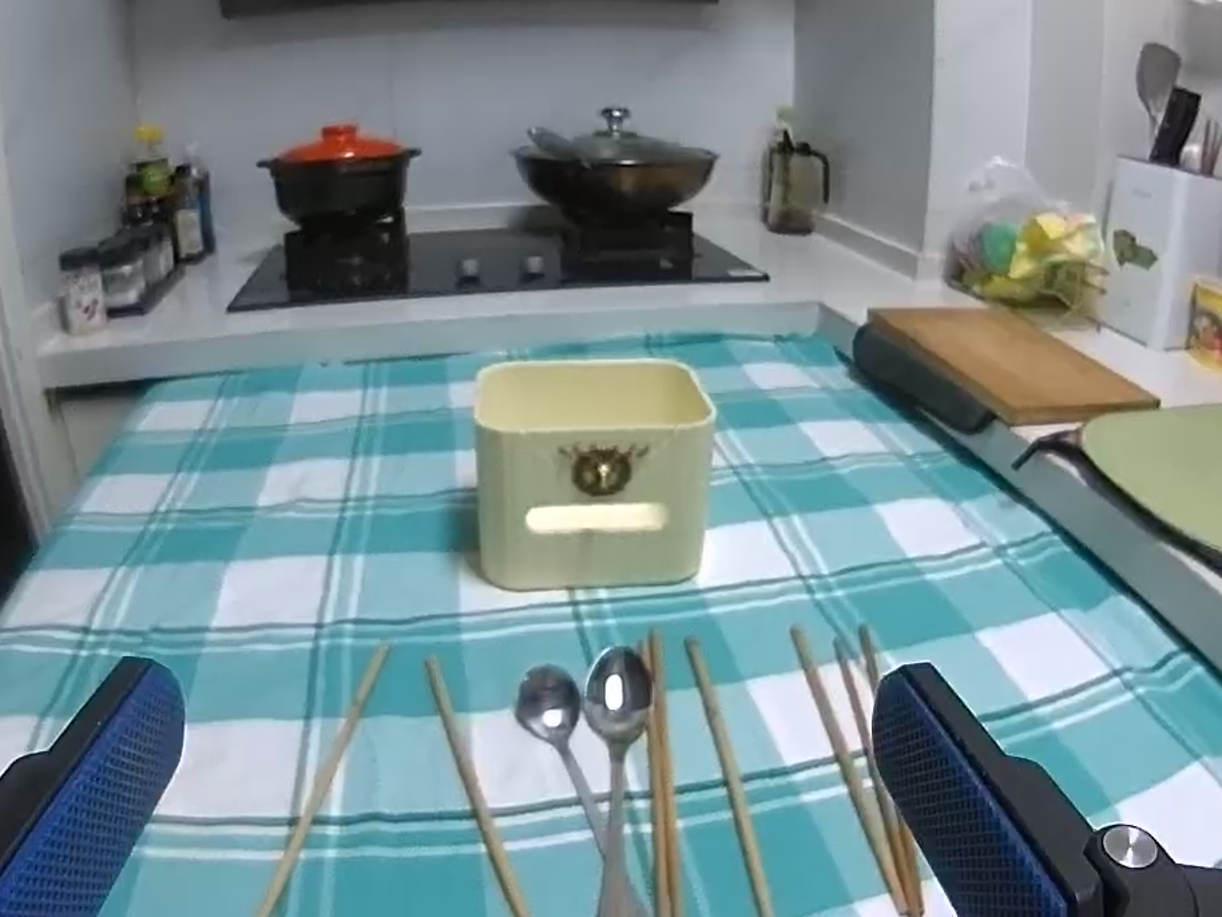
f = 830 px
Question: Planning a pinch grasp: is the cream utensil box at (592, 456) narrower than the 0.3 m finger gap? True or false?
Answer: True

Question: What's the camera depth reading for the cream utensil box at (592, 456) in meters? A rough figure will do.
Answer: The cream utensil box at (592, 456) sits about 0.53 m away.

